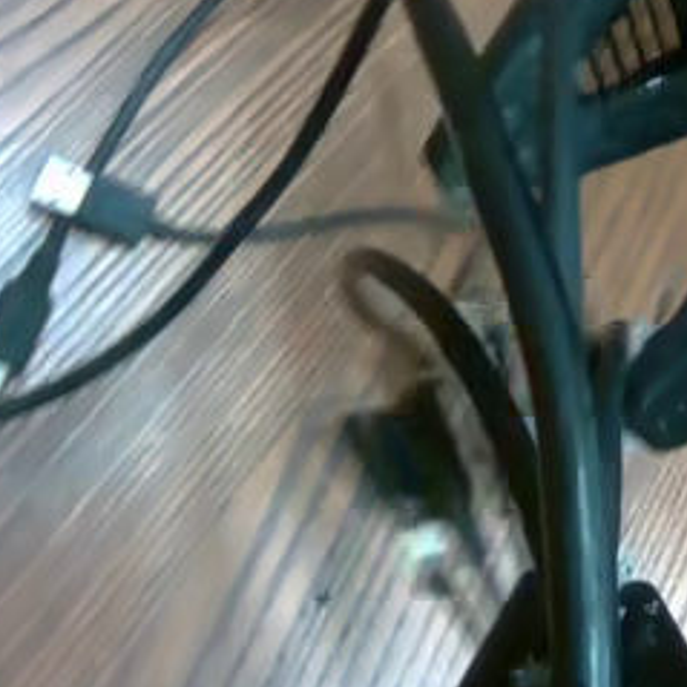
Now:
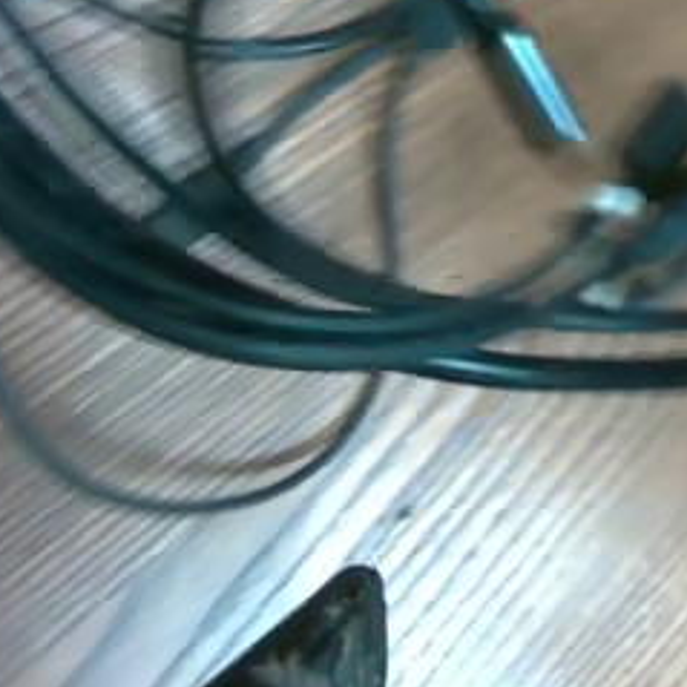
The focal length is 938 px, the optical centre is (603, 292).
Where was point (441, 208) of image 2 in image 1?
[274, 312]
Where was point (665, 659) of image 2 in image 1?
hidden
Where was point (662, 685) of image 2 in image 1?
out of view
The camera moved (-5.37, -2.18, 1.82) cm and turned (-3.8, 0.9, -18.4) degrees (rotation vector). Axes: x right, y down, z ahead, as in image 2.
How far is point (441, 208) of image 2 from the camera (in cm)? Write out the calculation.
Same point in image 1: (274, 312)
Lens distortion: small
Corrected for the turn = (274, 312) rotated by (3.8, -0.9, 18.4) degrees = (277, 142)
Shift in x = 277 - 441 = -164 px
Pixels from centre = 277 - 603 = -326 px
Depth = (focal length * move right - pixels from centre * move ahead) / shift = (938 * (-5.37) - (-326) * 1.82) / (-164) = (-5037.06 - (-593.32)) / (-164) = -4443.74 / (-164) = 27.1 cm
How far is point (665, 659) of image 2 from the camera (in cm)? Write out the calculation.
Same point in image 1: hidden, so can't triangulate
Estimated depth ≈ 32.6 cm
